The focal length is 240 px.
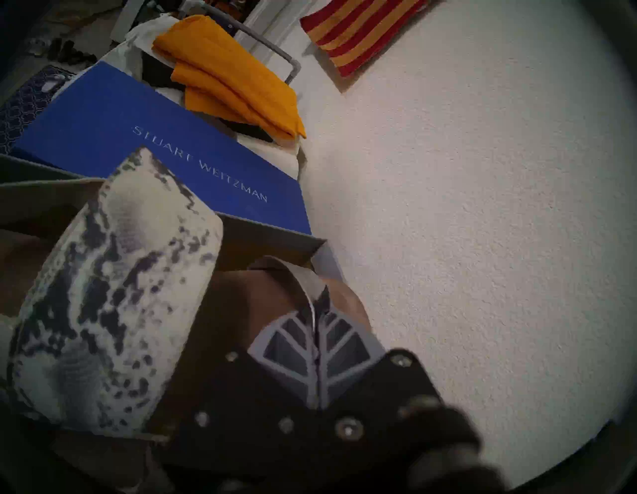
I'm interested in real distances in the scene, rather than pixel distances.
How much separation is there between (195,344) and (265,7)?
1.92 m

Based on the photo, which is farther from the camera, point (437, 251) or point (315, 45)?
point (315, 45)

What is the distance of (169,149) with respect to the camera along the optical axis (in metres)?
0.21

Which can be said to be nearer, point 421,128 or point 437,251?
point 437,251

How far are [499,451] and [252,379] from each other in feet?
0.84

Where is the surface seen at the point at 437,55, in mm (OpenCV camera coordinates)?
(183, -281, 316)

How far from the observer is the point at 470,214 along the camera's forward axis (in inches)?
9.59

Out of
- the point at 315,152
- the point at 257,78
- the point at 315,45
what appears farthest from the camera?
the point at 315,45

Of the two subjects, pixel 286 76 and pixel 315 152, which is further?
pixel 286 76

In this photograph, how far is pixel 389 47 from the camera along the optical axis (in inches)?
15.43

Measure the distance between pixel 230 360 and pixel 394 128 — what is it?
0.37m

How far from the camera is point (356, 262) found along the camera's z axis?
0.34m

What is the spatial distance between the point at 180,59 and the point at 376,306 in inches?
16.28

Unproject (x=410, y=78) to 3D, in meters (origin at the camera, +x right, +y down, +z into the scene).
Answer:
(0.147, -0.254, 0.344)

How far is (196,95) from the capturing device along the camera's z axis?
0.959 feet

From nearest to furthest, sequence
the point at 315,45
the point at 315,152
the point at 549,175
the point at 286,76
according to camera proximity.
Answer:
1. the point at 549,175
2. the point at 315,152
3. the point at 315,45
4. the point at 286,76

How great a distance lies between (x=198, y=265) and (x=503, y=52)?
411 millimetres

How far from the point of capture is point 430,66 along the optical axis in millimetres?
320

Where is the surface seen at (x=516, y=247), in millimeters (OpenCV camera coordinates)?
(190, 5, 205)

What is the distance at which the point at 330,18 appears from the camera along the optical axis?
0.54m

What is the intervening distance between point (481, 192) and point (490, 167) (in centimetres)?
2.9

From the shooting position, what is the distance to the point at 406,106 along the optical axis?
338 mm

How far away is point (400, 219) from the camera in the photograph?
303mm
